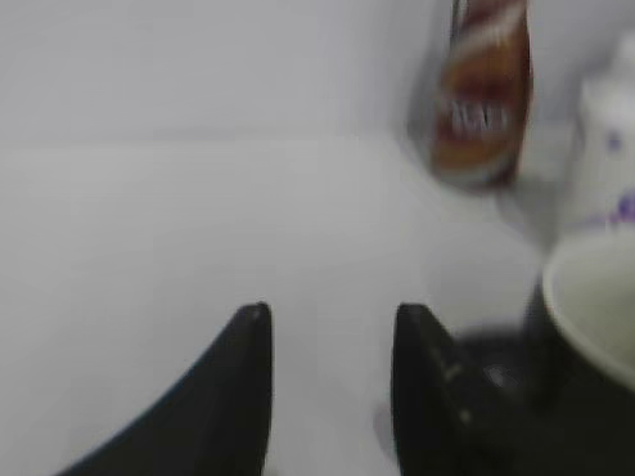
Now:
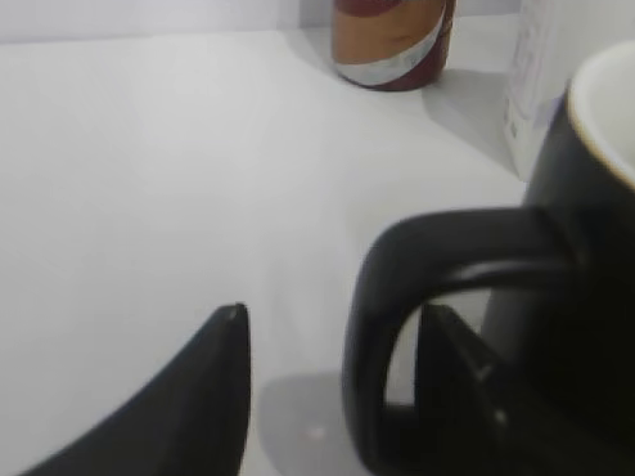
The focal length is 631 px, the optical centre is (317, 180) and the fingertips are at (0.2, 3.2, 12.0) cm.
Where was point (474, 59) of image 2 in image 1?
[541, 166]
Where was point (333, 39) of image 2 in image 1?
[432, 149]
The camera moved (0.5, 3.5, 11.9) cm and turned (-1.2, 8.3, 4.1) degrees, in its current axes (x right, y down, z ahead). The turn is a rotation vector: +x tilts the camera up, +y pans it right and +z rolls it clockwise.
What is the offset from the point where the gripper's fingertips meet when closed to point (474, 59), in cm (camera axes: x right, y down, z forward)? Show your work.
In image 1: (541, 166)
Lens distortion: small
Without the rotation = (541, 166) rotated by (1.2, -8.3, -4.1) degrees = (441, 141)
Parallax in y = 141 - 59 = 82 px
Pixels from centre = 141 - 180 = -39 px
Depth = (focal length * move down - pixels from centre * move ahead) / parallax = (631 * 3.5 - (-39) * 11.9) / 82 = (2208.5 - (-464.1)) / 82 = 2672.6 / 82 = 32.6 cm
Right of the camera = (x - centre x) * depth / focal length = (474 - 317) * 32.6 / 631 = 8.1 cm
Down from the camera = (y - centre y) * depth / focal length = (59 - 180) * 32.6 / 631 = -6.3 cm
Offset = (right, down, depth) - fingertips = (8.1, -6.3, 32.6) - (0.2, 3.2, 12.0) = (7.9, -9.5, 20.6) cm
Between the fingers? no
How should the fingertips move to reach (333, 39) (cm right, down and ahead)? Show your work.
In image 1: (432, 149)
Lens distortion: small
Without the rotation = (432, 149) rotated by (1.2, -8.3, -4.1) degrees = (337, 132)
Parallax in y = 132 - 39 = 93 px
Pixels from centre = 132 - 180 = -48 px
Depth = (focal length * move down - pixels from centre * move ahead) / parallax = (631 * 3.5 - (-48) * 11.9) / 93 = (2208.5 - (-571.2)) / 93 = 2779.7 / 93 = 29.9 cm
Right of the camera = (x - centre x) * depth / focal length = (333 - 317) * 29.9 / 631 = 0.8 cm
Down from the camera = (y - centre y) * depth / focal length = (39 - 180) * 29.9 / 631 = -6.7 cm
Offset = (right, down, depth) - fingertips = (0.8, -6.7, 29.9) - (0.2, 3.2, 12.0) = (0.6, -9.9, 17.9) cm
Between the fingers? no
